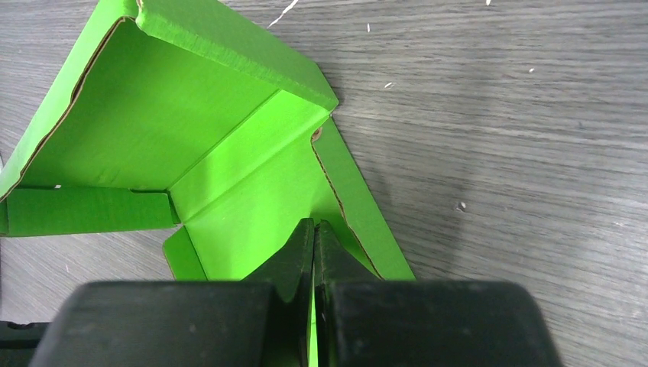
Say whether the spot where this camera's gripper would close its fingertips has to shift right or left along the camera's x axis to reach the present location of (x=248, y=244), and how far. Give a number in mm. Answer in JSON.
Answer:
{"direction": "left", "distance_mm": 33}

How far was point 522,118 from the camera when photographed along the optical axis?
0.10 metres

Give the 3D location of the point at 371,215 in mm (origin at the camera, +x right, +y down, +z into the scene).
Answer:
(19, 10, 124)

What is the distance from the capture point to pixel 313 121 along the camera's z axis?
0.451 ft

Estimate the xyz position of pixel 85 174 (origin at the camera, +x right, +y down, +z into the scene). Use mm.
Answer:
(-106, -6, 147)

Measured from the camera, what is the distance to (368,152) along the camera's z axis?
0.13 meters

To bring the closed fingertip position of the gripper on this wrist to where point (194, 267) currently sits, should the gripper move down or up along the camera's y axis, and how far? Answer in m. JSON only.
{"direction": "down", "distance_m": 0.026}

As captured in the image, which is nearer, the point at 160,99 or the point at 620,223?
the point at 620,223

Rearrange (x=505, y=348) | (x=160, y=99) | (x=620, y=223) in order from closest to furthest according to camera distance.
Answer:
(x=505, y=348), (x=620, y=223), (x=160, y=99)

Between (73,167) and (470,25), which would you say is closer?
(470,25)

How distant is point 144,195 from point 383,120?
0.445 ft

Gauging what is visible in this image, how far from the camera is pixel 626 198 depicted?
0.304 feet

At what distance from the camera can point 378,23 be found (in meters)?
0.12

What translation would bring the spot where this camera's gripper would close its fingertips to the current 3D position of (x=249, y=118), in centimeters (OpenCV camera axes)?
(-2.9, -5.0, 0.3)

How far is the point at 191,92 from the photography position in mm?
122

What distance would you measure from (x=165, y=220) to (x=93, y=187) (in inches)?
1.54

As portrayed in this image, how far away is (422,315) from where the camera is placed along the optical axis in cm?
3.2

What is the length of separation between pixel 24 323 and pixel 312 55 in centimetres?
39.3

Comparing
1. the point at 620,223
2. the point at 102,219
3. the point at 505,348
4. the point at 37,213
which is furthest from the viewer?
the point at 102,219

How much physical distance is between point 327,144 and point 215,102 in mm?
48

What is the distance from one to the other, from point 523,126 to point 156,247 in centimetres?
20.1

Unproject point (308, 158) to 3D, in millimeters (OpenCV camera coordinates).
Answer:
(-5, -12, 142)

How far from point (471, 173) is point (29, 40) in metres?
0.32

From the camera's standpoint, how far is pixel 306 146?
0.14 m

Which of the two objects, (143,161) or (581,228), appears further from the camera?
(143,161)

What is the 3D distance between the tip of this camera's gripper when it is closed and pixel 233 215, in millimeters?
45

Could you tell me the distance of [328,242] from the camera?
11.1 cm
